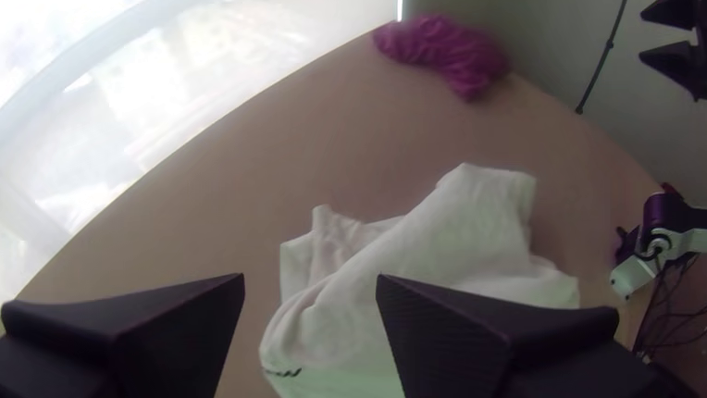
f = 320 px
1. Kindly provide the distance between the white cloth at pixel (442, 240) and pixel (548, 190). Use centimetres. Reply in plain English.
~28 cm
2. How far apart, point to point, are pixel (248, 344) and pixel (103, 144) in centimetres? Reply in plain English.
Approximately 57 cm.
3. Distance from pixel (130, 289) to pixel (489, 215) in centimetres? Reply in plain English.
Somewhere around 44 cm.
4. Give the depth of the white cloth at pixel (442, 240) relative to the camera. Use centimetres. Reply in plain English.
That's 25 cm.
